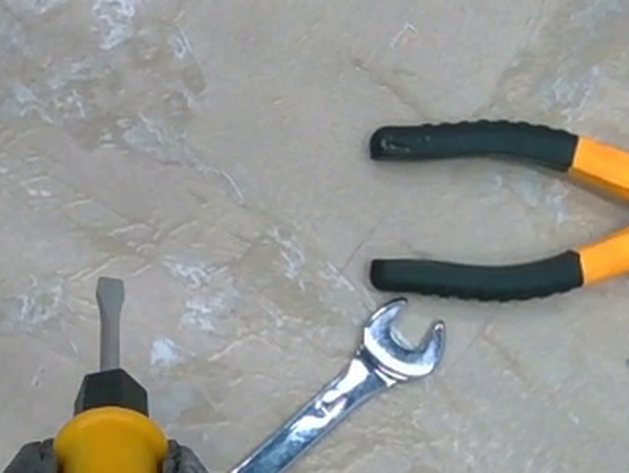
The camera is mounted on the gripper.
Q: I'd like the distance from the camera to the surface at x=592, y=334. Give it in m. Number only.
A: 0.283
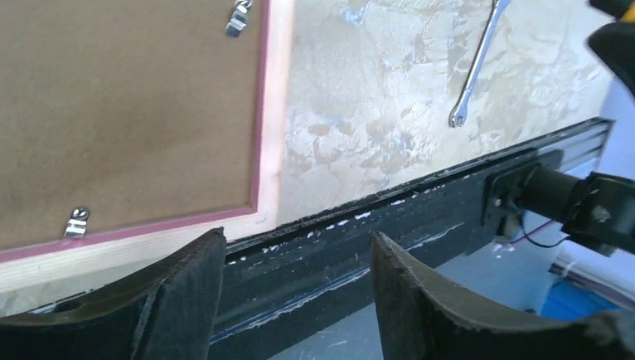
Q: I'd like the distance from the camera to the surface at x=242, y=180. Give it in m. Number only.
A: 0.214
